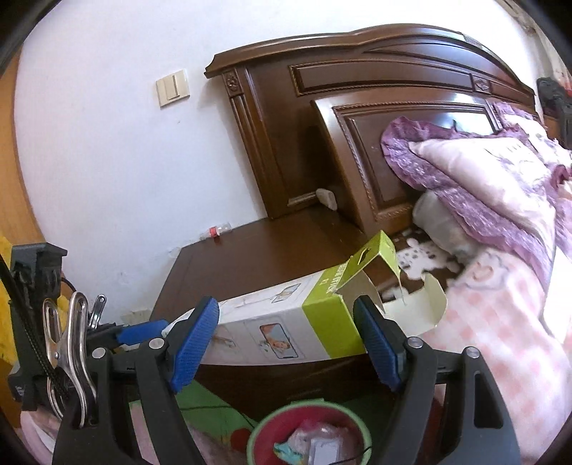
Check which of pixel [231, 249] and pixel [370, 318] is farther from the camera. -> Pixel [231, 249].
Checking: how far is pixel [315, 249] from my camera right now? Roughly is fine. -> 0.41 m.
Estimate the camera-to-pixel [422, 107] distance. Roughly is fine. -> 0.44 m.
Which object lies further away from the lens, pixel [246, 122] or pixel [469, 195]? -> Pixel [246, 122].
